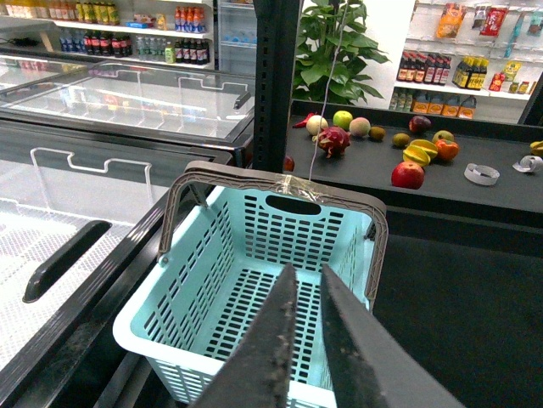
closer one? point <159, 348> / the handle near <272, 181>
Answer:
Point <159, 348>.
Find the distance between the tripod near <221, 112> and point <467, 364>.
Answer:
I can't find the tripod in this picture.
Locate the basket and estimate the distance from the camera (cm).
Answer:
<288, 230>, 69.6 centimetres
